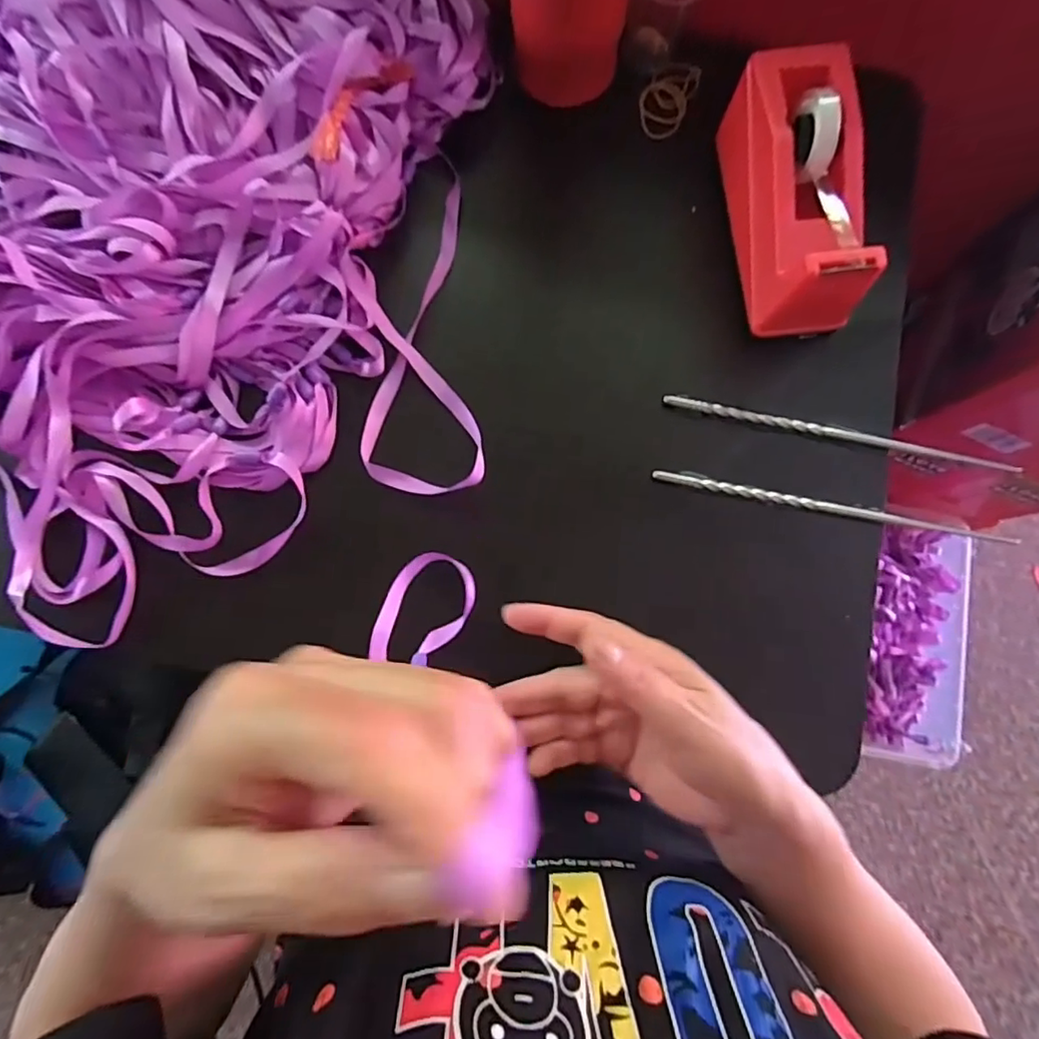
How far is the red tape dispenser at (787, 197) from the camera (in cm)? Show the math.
Endpoints: (773, 49), (824, 333)
Actual size ≈ 17.7 cm
Size in pixels = √((824 - 773)² + (333 - 49)²) = 289 px
Focal length ≈ 570 px
Depth = focal length · actual size / size in pixels = 570 · 17.7 / 289 = 34.9 cm
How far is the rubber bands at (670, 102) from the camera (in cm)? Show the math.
Endpoints: (684, 64), (650, 139)
Actual size ≈ 5.9 cm
Size in pixels = √((684 - 650)² + (139 - 64)²) = 82 px
Depth = focal length · actual size / size in pixels = 570 · 5.9 / 82 = 41.0 cm
